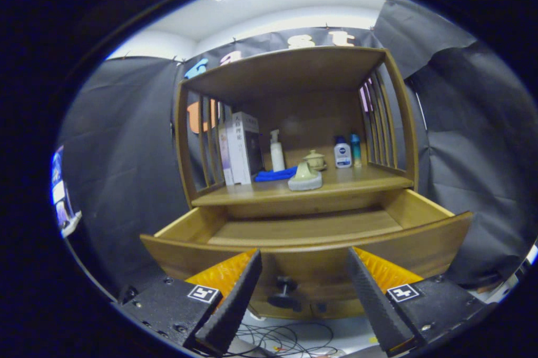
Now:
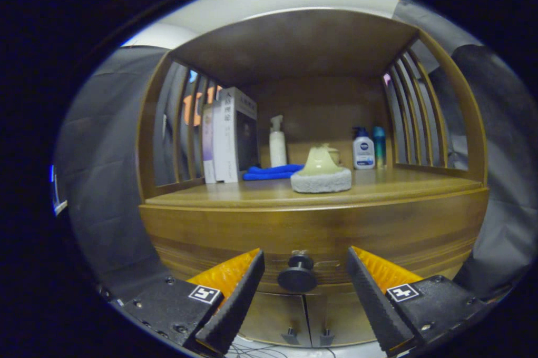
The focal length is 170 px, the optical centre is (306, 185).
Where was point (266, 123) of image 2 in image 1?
[266, 135]
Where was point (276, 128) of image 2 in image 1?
[274, 140]
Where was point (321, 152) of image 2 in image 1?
[304, 167]
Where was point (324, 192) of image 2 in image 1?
[306, 189]
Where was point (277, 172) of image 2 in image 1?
[278, 175]
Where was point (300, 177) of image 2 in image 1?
[292, 182]
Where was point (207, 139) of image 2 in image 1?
[224, 153]
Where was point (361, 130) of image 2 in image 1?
[340, 138]
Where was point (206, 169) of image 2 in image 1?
[226, 175]
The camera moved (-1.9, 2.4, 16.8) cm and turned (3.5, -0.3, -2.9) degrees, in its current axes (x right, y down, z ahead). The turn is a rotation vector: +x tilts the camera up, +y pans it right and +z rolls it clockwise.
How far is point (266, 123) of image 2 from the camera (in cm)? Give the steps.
Same point in image 1: (266, 135)
Lens distortion: too large to triangulate
Depth by eye ≈ 49.5 cm
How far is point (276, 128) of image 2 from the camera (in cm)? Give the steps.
Same point in image 1: (274, 140)
Lens distortion: too large to triangulate
Depth by eye ≈ 46.9 cm
